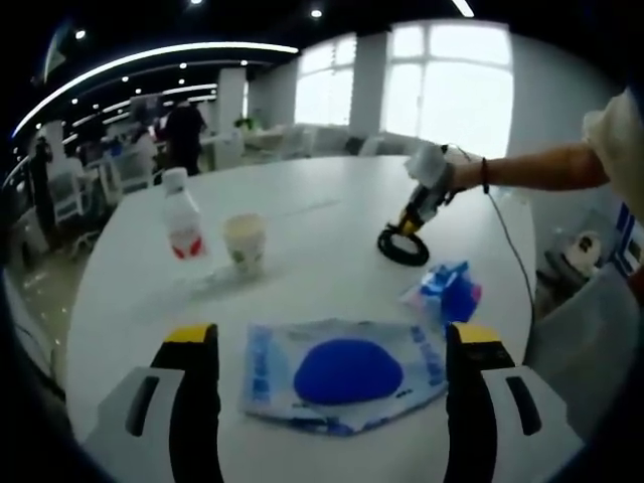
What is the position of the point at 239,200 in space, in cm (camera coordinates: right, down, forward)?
(-26.2, -10.2, 57.6)

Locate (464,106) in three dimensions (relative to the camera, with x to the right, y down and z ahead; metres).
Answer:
(1.482, -1.438, 1.700)

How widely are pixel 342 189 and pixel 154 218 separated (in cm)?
60.9

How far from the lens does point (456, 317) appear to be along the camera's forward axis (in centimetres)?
25.1

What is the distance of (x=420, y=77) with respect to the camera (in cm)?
195.1

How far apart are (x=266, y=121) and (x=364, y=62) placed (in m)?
3.40

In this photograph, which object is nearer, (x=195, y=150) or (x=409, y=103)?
(x=195, y=150)

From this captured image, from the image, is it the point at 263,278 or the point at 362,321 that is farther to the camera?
the point at 263,278

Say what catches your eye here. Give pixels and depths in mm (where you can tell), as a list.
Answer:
- paper cup (245, 242): 274 mm
- clear pouch (279, 387)

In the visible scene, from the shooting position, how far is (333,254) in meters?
0.39

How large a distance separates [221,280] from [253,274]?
53 mm

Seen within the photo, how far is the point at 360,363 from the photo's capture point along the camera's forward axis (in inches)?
7.67

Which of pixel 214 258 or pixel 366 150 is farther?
pixel 366 150

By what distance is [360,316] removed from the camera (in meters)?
0.27

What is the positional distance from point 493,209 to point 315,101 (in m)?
3.83

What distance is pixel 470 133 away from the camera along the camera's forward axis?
177.5cm

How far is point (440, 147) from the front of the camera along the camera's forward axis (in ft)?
1.02

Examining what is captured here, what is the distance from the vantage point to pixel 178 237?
221 millimetres
